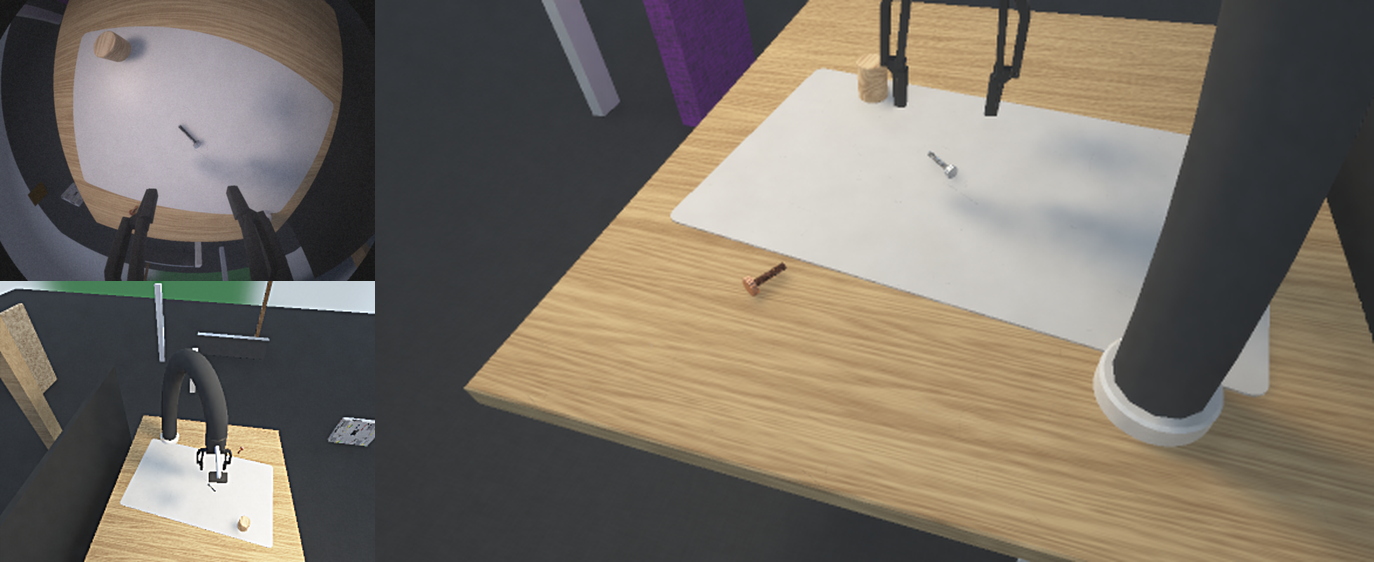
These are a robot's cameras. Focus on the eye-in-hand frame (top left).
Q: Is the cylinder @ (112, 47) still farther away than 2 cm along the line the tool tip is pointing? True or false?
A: True.
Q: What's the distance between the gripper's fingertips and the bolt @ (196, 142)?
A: Approx. 0.090 m.
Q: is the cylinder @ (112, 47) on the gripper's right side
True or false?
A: False.
